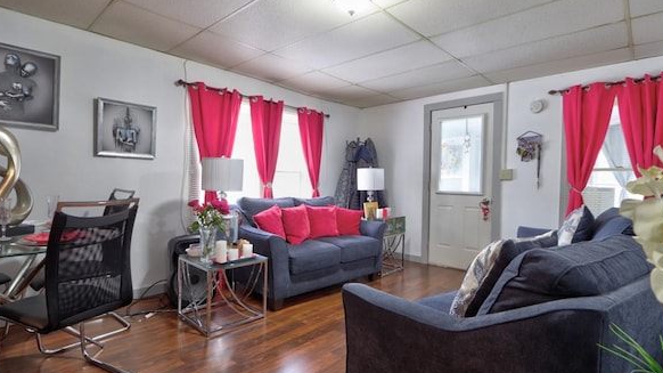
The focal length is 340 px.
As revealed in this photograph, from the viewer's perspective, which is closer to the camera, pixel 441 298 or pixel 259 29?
pixel 441 298

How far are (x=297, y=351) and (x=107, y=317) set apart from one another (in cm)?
166

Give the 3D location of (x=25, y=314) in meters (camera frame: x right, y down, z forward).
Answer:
(-1.51, 0.63, 1.68)

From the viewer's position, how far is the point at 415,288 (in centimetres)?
368

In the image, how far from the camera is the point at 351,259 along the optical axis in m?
3.53

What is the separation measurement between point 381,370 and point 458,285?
2718mm

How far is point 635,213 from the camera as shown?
57 centimetres

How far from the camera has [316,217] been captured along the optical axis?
3752mm

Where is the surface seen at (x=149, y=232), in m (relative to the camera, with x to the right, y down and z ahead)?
(-1.75, 0.44, 3.25)

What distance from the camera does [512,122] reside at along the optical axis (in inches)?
159

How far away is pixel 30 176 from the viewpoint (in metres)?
2.61

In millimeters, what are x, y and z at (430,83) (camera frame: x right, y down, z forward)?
(1221, -1273, 4168)

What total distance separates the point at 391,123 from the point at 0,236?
446 centimetres

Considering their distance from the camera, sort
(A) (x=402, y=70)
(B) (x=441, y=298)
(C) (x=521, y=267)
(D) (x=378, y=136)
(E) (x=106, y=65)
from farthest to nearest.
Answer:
(D) (x=378, y=136) → (A) (x=402, y=70) → (E) (x=106, y=65) → (B) (x=441, y=298) → (C) (x=521, y=267)

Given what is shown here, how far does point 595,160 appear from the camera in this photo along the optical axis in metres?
3.45

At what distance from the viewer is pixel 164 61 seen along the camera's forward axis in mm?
3315

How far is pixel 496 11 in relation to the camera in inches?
95.2

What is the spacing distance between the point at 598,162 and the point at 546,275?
130 inches

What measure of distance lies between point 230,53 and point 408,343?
302cm

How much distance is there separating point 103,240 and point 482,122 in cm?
414

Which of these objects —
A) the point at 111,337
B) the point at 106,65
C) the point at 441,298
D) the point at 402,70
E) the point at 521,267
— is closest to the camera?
the point at 521,267

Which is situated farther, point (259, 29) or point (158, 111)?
point (158, 111)

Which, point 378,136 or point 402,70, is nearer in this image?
point 402,70
